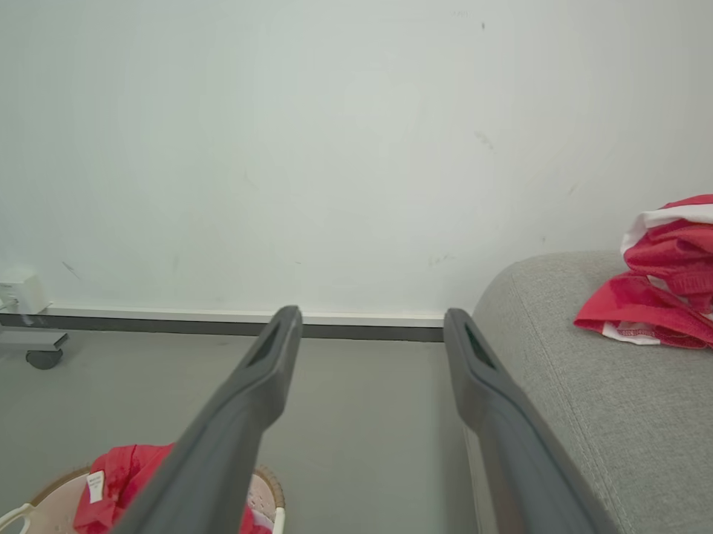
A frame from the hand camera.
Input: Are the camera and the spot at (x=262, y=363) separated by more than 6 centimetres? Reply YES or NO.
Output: YES
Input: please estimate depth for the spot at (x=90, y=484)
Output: It's roughly 40.4 centimetres from the lens.
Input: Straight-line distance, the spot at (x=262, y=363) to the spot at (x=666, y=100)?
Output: approx 72.3 centimetres
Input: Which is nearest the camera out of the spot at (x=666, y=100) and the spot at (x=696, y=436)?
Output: Should be the spot at (x=696, y=436).
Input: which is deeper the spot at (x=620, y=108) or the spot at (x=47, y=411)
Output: The spot at (x=47, y=411) sits farther back.
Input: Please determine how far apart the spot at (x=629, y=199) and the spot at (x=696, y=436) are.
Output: Somewhere around 53.7 centimetres.
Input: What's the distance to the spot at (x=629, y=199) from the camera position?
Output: 60.2 centimetres or so.
